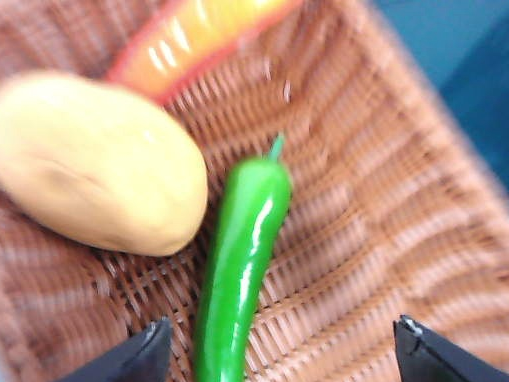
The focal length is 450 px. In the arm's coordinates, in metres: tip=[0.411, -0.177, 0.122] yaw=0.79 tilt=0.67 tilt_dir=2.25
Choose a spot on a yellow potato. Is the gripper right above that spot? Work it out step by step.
Yellow potato: at (88, 165)
Going straight down, the gripper lands at: (269, 354)
Gap right in the picture ≈ -0.073 m
Gap up in the picture ≈ 0.068 m
Picture right, in the arm's axes = (cos(yaw), sin(yaw)) = (cos(0.79), sin(0.79)) = (0.704, 0.710)
Picture up, in the arm's axes = (-sin(yaw), cos(yaw)) = (-0.710, 0.704)
Move = gap right · picture right + gap up · picture up = -0.073 · (0.704, 0.710) + 0.068 · (-0.710, 0.704) = (-0.100, -0.004) m
New position = tip + move = (0.411, -0.177) + (-0.100, -0.004) = (0.311, -0.181) m
Distance to move = √((-0.100)² + (-0.004)²) = 0.100 m
Lined up (within 0.02 m)? 0.100 ≥ 0.02, so no
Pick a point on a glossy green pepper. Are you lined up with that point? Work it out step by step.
Glossy green pepper: at (238, 301)
Going straight down, the gripper lands at: (269, 354)
Gap right in the picture ≈ -0.015 m
Gap up in the picture ≈ 0.022 m
Picture right, in the arm's axes = (cos(yaw), sin(yaw)) = (cos(0.79), sin(0.79)) = (0.704, 0.710)
Picture up, in the arm's axes = (-sin(yaw), cos(yaw)) = (-0.710, 0.704)
Move = gap right · picture right + gap up · picture up = -0.015 · (0.704, 0.710) + 0.022 · (-0.710, 0.704) = (-0.026, 0.005) m
New position = tip + move = (0.411, -0.177) + (-0.026, 0.005) = (0.385, -0.172) m
Distance to move = √((-0.026)² + 0.005²) = 0.026 m
Lined up (within 0.02 m)? 0.026 ≥ 0.02, so no
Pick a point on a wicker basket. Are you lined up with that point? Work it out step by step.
Wicker basket: at (377, 251)
Going straight down, the gripper lands at: (269, 354)
Gap right in the picture ≈ 0.059 m
Gap up in the picture ≈ 0.054 m
Picture right, in the arm's axes = (cos(yaw), sin(yaw)) = (cos(0.79), sin(0.79)) = (0.704, 0.710)
Picture up, in the arm's axes = (-sin(yaw), cos(yaw)) = (-0.710, 0.704)
Move = gap right · picture right + gap up · picture up = 0.059 · (0.704, 0.710) + 0.054 · (-0.710, 0.704) = (0.003, 0.080) m
New position = tip + move = (0.411, -0.177) + (0.003, 0.080) = (0.414, -0.097) m
Distance to move = √(0.003² + 0.080²) = 0.080 m
Lined up (within 0.02 m)? 0.080 ≥ 0.02, so no
